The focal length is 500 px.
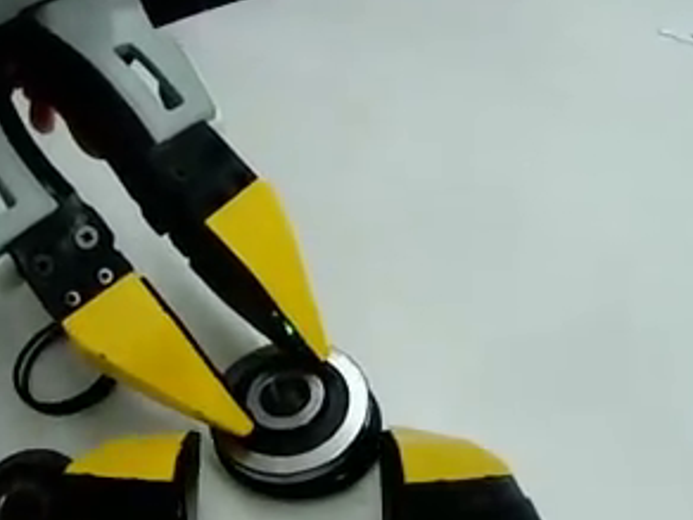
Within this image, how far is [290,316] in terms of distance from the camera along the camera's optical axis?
12.5 cm

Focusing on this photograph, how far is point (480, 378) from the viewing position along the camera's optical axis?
0.14 meters

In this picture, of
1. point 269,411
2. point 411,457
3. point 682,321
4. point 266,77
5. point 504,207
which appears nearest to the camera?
point 411,457

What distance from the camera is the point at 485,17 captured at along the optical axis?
40.7 centimetres

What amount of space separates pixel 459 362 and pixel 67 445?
0.407 ft

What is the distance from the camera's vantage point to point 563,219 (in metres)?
0.19

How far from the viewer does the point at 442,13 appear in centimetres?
42.7

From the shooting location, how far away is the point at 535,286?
16.7 cm

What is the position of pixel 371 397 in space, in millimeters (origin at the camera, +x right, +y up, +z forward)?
(7, -36, 130)

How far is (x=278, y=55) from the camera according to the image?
38.2cm

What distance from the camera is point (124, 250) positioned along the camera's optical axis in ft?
0.68

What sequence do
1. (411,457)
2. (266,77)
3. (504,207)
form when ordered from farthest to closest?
1. (266,77)
2. (504,207)
3. (411,457)

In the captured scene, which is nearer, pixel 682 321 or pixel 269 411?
pixel 269 411

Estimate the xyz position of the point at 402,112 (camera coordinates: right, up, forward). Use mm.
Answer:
(33, 82, 276)

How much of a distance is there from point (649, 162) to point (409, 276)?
141 millimetres

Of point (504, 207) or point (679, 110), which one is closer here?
point (504, 207)

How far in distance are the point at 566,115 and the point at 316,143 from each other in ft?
0.46

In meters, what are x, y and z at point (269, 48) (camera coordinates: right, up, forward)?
(-0.064, 0.182, 0.403)

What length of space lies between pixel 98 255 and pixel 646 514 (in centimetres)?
15.0

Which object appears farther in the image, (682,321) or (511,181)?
(511,181)

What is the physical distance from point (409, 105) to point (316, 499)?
0.742 ft

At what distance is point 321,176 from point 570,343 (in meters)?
0.14

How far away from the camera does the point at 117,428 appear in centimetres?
14.0
